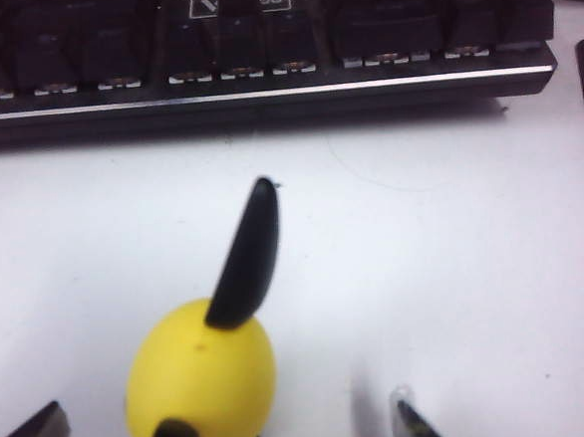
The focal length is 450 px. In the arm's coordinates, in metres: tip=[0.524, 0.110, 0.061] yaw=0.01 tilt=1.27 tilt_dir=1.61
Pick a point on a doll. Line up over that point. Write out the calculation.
Doll: at (200, 390)
Going straight down, the gripper lands at: (228, 406)
Error right in the picture ≈ -0.002 m
Error up in the picture ≈ -0.004 m
Picture right, in the arm's axes = (cos(yaw), sin(yaw)) = (cos(0.01), sin(0.01)) = (1.000, 0.010)
Picture up, in the arm's axes = (-sin(yaw), cos(yaw)) = (-0.010, 1.000)
Move = error right × picture right + error up × picture up = -0.002 × (1.000, 0.010) + (-0.004) × (-0.010, 1.000) = (-0.002, -0.004) m
Goal = tip + move = (0.524, 0.110) + (-0.002, -0.004) = (0.522, 0.106) m
Length of the move = √((-0.002)² + (-0.004)²) = 0.004 m
Lined up already (within 0.02 m)? 0.004 < 0.02, so yes
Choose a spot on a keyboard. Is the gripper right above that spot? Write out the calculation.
Keyboard: at (245, 52)
Going straight down, the gripper lands at: (228, 406)
Error right in the picture ≈ -0.002 m
Error up in the picture ≈ 0.120 m
Picture right, in the arm's axes = (cos(yaw), sin(yaw)) = (cos(0.01), sin(0.01)) = (1.000, 0.010)
Picture up, in the arm's axes = (-sin(yaw), cos(yaw)) = (-0.010, 1.000)
Move = error right × picture right + error up × picture up = -0.002 × (1.000, 0.010) + 0.120 × (-0.010, 1.000) = (-0.003, 0.120) m
Goal = tip + move = (0.524, 0.110) + (-0.003, 0.120) = (0.521, 0.230) m
Length of the move = √((-0.003)² + 0.120²) = 0.120 m
Lined up (within 0.02 m)? 0.120 ≥ 0.02, so no
